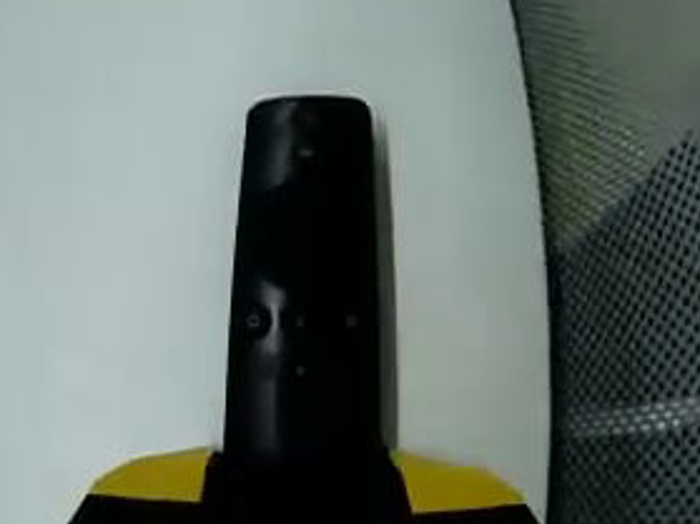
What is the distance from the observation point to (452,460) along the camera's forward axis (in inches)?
5.23

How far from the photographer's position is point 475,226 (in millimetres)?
154

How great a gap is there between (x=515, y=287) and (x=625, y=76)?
3.39 inches

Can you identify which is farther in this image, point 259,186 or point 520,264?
point 520,264

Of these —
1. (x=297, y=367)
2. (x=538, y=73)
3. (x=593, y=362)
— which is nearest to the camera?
(x=297, y=367)

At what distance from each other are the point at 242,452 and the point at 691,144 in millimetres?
157

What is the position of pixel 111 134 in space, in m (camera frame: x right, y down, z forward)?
(-0.080, -0.042, 0.162)

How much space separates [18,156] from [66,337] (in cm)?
7.0

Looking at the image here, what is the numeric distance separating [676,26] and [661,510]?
15.5 centimetres

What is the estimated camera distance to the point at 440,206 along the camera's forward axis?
0.512 feet

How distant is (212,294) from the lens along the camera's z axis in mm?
146

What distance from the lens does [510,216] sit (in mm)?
155

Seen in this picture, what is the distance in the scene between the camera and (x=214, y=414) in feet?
0.45

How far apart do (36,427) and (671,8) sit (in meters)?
0.24

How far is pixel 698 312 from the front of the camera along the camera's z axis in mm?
138

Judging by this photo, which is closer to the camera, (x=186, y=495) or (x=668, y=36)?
(x=186, y=495)

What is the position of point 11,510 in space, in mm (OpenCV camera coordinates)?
(-97, 78, 122)

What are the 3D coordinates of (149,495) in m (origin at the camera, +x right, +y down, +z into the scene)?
(-0.035, 0.043, 0.085)

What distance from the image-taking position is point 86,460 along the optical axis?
129 millimetres

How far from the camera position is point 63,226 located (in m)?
0.15

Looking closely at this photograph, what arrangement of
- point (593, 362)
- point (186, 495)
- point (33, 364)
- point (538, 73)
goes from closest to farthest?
point (186, 495)
point (33, 364)
point (593, 362)
point (538, 73)

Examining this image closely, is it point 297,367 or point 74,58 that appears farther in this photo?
point 74,58

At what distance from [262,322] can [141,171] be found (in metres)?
0.07
